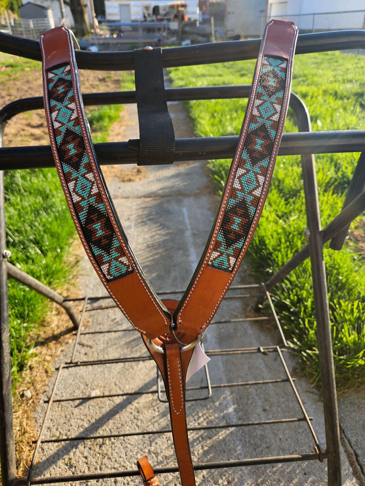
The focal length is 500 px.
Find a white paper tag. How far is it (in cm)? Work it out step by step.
Pixel: (196, 361)
Edges: (187, 380), (201, 346)
Apparent size = √((201 − 187)² + (380 − 346)²) = 37 px
True size ≈ 4.8 cm
Distance = focal length × true size ÷ apparent size = 500 × 4.8 ÷ 37 = 64.9 cm
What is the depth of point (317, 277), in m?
0.753
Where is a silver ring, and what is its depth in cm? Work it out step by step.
Pixel: (161, 349)
Edges: (148, 346), (197, 343)
Apparent size = √((197 − 148)² + (346 − 343)²) = 49 px
True size ≈ 6.0 cm
Distance = focal length × true size ÷ apparent size = 500 × 6.0 ÷ 49 = 61.2 cm
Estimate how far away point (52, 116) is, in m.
0.545
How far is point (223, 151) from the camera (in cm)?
56.6
